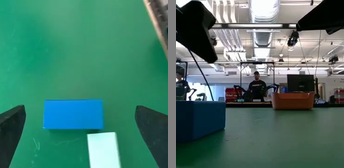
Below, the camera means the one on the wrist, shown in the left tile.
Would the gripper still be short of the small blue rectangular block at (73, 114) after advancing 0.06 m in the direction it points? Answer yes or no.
No
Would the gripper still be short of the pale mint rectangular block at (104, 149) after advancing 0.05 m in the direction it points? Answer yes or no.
No
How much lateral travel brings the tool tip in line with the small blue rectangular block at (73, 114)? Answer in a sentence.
It's 0.005 m to the left.
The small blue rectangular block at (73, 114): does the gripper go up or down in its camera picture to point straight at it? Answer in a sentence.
Nudge it down.
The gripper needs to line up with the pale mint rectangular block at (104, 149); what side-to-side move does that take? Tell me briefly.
About 0.026 m to the right.
